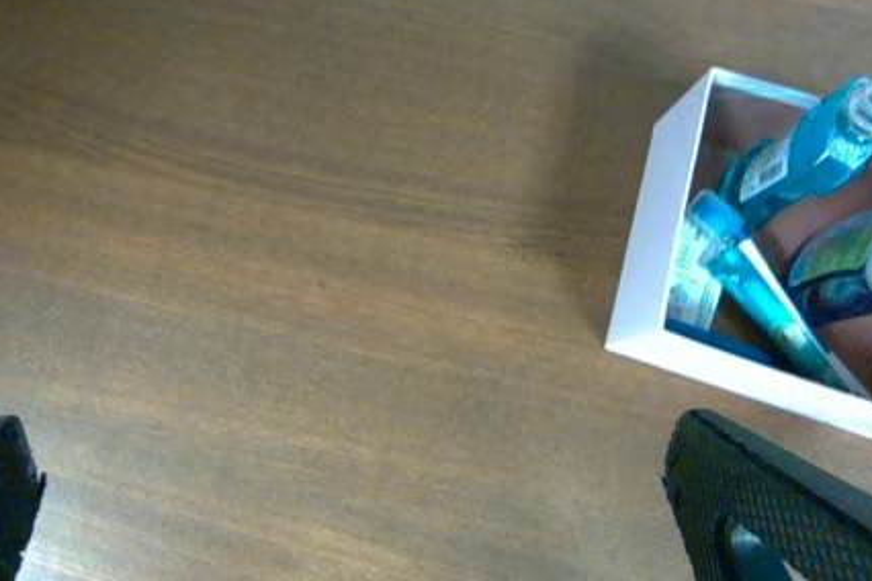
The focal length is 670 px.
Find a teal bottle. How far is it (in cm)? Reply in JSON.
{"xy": [801, 164], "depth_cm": 40.7}
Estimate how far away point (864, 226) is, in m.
0.429
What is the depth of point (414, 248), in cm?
50.5
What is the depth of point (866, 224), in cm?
42.9
